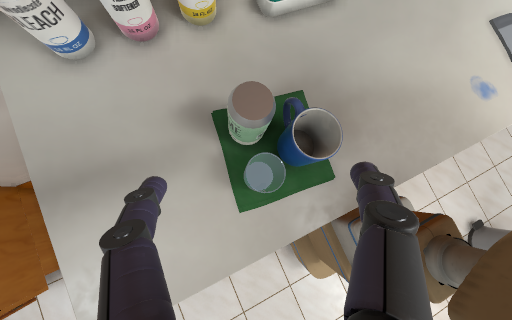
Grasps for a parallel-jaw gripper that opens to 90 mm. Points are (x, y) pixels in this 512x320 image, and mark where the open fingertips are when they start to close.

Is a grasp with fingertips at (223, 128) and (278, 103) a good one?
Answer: Yes

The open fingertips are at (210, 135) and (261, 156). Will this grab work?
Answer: No

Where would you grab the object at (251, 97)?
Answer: [[220, 105], [279, 120]]

